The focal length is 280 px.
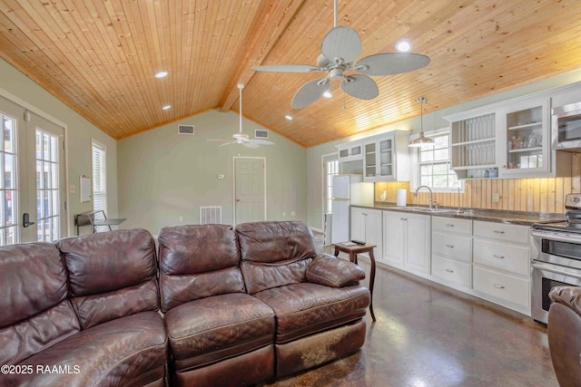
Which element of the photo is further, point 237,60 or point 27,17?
point 237,60

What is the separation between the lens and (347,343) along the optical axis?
2.19 m

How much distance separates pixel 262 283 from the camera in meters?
2.49

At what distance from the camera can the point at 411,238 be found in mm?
4230

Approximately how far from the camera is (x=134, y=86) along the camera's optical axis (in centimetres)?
420

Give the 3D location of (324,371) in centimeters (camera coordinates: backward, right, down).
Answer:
(-207, 25, 132)

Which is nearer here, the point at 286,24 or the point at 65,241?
the point at 65,241

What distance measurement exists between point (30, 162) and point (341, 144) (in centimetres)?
529

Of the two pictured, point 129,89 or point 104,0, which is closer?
point 104,0

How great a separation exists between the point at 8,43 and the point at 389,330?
13.7 ft

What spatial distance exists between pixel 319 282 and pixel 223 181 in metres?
5.85

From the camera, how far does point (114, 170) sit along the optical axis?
6688mm

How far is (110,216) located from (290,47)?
5265mm

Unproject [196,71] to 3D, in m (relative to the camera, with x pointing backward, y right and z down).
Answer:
(-4.46, -1.50, -1.95)

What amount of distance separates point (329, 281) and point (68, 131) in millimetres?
4110

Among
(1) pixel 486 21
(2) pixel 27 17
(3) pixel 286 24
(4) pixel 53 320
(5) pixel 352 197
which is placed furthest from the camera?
(5) pixel 352 197

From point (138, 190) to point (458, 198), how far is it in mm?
7029

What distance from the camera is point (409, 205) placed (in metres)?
5.09

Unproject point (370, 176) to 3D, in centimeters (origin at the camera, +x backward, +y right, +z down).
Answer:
(-557, 160, -34)

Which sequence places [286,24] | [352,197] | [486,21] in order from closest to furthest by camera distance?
[486,21] < [286,24] < [352,197]

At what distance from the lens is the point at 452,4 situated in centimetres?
263

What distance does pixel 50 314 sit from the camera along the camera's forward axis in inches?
67.4

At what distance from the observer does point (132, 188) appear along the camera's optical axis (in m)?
7.07
